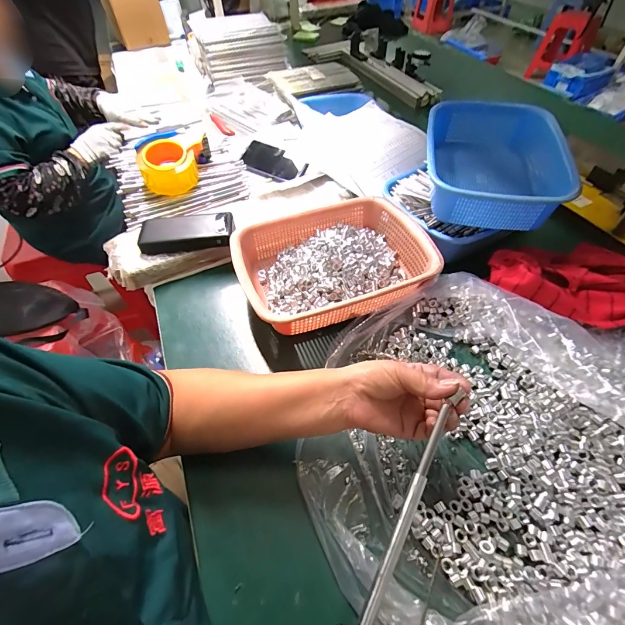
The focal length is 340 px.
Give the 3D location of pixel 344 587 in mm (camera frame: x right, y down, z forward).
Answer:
(30, 254, 309)

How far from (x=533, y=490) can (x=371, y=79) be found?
1189 millimetres

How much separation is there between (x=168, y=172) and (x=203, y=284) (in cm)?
21.8

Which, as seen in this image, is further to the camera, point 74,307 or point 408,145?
point 74,307

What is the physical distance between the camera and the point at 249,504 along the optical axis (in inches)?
14.84

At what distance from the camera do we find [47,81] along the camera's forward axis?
0.872 meters

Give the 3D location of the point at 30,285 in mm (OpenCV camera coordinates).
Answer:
(-715, -68, 850)

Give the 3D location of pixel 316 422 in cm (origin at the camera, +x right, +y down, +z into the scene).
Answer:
(0.4, 11.1, 33.6)

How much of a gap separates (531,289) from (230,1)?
68.67 inches

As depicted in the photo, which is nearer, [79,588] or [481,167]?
[79,588]

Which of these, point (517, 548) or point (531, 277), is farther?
point (531, 277)

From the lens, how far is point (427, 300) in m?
0.530

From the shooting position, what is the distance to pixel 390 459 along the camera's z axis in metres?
0.392

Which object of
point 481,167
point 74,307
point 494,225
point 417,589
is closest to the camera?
point 417,589

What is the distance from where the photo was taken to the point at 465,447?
0.400 m

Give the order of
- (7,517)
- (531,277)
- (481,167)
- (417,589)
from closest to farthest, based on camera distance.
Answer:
(7,517) < (417,589) < (531,277) < (481,167)

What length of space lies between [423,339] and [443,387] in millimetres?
183

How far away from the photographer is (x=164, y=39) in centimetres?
149.4

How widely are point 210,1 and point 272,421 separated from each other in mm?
1814

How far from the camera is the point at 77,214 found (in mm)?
850

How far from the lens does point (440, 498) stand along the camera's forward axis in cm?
36.5

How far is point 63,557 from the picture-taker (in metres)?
0.153

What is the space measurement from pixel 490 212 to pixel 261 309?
1.187ft
